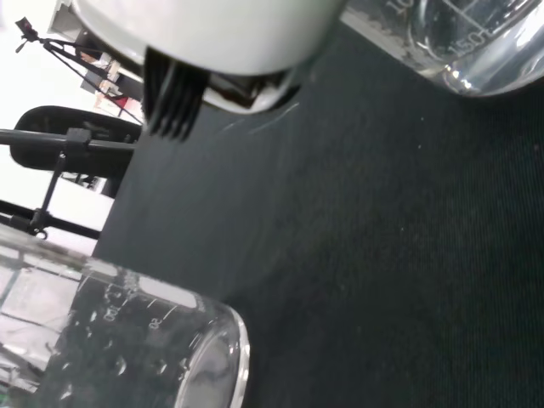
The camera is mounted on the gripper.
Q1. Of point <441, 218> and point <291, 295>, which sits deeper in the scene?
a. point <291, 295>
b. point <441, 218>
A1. a

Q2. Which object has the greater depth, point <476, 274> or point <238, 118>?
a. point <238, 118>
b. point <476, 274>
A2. a

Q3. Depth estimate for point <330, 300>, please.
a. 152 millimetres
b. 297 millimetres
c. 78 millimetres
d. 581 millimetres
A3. a

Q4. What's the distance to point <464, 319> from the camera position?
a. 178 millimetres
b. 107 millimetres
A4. b

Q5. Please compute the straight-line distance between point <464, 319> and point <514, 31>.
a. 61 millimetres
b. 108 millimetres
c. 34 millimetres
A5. a

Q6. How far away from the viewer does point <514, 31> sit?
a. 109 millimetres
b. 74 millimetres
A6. a

